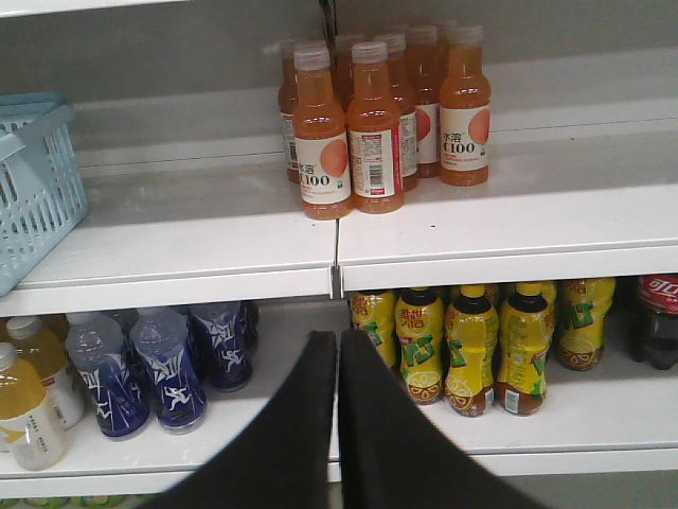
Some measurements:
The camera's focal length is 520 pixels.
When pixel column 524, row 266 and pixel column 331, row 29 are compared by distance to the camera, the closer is pixel column 524, row 266.
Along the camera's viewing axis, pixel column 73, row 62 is 80.9 cm out.
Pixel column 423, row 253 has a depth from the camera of 55.6 cm.
